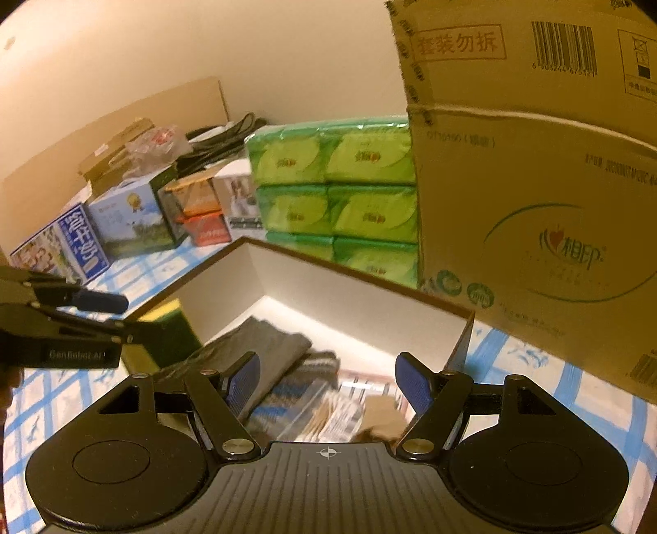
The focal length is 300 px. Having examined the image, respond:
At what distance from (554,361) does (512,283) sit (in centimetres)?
11.7

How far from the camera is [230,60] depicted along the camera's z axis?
123.4 centimetres

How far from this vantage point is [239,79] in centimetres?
129.0

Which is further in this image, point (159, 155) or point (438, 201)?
point (159, 155)

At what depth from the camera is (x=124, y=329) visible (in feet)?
0.568

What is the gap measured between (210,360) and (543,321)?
41.3 cm

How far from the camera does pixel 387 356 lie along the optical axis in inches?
14.45

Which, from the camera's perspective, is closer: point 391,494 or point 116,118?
point 391,494

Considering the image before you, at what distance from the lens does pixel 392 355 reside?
0.365 m

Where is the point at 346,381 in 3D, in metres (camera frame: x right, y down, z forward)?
(0.022, 0.115, 0.347)

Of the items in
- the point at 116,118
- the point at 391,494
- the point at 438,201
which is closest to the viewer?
the point at 391,494

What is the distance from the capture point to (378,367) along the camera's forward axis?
357 millimetres

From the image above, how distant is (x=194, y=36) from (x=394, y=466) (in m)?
2.011

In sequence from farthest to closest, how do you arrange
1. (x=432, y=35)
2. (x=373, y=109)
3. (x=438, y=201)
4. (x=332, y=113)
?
(x=332, y=113)
(x=373, y=109)
(x=438, y=201)
(x=432, y=35)

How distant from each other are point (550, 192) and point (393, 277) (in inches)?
10.47

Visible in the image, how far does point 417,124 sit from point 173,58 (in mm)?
1706

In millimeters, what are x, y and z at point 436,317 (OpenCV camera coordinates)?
(102, 32, 276)

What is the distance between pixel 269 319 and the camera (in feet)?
1.512

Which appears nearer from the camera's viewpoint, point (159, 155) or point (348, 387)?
point (348, 387)

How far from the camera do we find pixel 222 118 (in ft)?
5.055

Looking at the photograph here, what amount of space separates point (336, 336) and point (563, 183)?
0.327 meters

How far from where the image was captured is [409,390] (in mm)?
110

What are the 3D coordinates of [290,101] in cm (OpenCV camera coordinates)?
(-15.7, -77.0, 114.4)
